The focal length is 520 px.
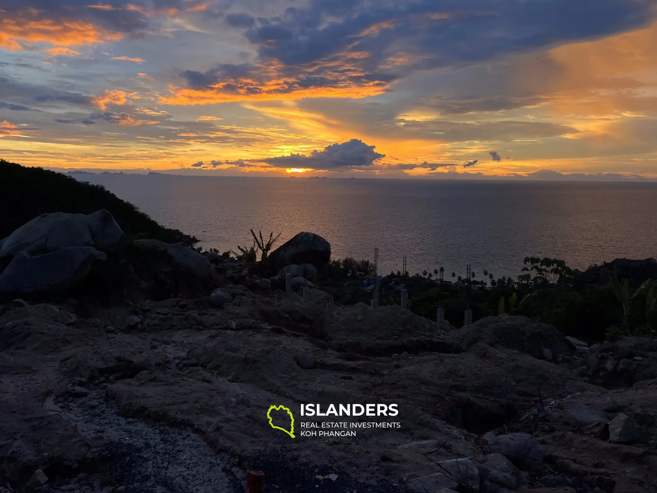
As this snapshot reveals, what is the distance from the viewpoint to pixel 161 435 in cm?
658

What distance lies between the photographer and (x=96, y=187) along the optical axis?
36.6 metres

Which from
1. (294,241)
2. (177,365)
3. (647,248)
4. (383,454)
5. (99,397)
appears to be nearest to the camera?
(383,454)

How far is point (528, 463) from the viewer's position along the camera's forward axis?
236 inches

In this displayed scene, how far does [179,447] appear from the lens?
6.29 meters

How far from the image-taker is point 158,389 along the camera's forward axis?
7.93 meters

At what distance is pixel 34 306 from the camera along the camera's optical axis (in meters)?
11.7

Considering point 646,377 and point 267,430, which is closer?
point 267,430

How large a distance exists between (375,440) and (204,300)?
310 inches

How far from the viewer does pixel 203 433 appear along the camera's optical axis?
6.52 metres

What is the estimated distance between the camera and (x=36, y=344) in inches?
392

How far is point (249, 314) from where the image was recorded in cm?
1277

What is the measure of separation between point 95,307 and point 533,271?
43.2m

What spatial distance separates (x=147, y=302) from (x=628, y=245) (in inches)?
2723

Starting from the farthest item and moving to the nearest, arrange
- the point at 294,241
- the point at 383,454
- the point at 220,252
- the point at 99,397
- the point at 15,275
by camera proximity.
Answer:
the point at 220,252 > the point at 294,241 > the point at 15,275 > the point at 99,397 > the point at 383,454

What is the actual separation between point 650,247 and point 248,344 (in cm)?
7144

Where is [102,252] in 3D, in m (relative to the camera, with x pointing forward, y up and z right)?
(13.62, -0.16, -5.89)

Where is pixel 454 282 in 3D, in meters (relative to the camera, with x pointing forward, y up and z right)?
(38.35, -2.66, 9.30)

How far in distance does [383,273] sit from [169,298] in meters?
28.2

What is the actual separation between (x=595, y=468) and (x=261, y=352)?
552cm

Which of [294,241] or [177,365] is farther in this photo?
[294,241]

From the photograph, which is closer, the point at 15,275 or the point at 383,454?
the point at 383,454

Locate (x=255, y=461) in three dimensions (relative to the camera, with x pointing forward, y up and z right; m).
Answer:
(5.77, -2.36, -0.80)
